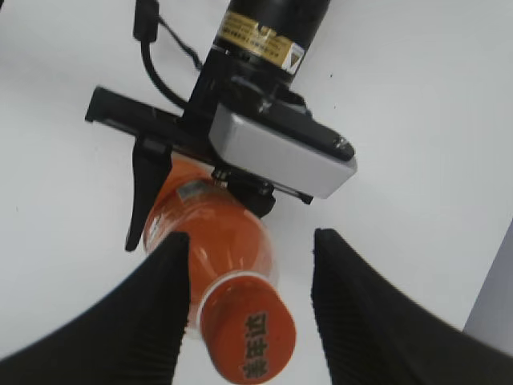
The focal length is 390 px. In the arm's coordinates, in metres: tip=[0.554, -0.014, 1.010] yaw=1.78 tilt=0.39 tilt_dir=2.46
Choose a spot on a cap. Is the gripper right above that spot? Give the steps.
Cap: at (248, 328)
Where the gripper would land: (182, 179)
Gap right in the image ≈ -0.005 m, after correcting for the viewing angle (in raw pixels, the point is right of the landing spot)
Gap up in the image ≈ -0.016 m
Image right, in the arm's axes = (cos(yaw), sin(yaw)) = (cos(1.78), sin(1.78)) = (-0.208, 0.978)
Image up, in the arm's axes = (-sin(yaw), cos(yaw)) = (-0.978, -0.208)
Move = gap right · image right + gap up · image up = -0.005 · (-0.208, 0.978) + (-0.016) · (-0.978, -0.208) = (0.017, -0.002) m
Target = tip + move = (0.554, -0.014) + (0.017, -0.002) = (0.571, -0.016) m
Length of the move = √(0.017² + (-0.002)²) = 0.017 m
Lined up (within 0.02 m)? 0.017 < 0.02, so yes
